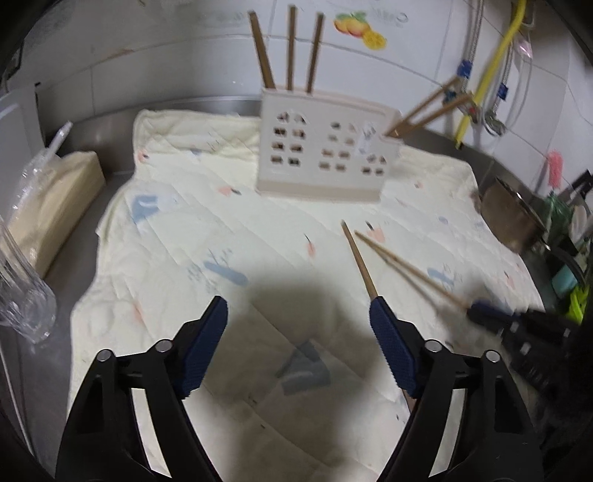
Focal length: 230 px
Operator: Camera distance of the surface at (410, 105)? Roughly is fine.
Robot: Around 0.36 m.
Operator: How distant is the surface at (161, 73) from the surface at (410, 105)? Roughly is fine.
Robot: Around 0.47 m.
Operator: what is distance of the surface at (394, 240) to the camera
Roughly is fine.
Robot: Around 0.28 m.
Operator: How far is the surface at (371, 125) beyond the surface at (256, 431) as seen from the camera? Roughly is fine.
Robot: Around 0.13 m.
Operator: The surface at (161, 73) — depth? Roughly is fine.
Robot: Around 0.25 m.
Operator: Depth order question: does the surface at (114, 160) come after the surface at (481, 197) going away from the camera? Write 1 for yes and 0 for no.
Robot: 0
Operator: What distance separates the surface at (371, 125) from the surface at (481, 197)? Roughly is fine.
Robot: Around 0.52 m.
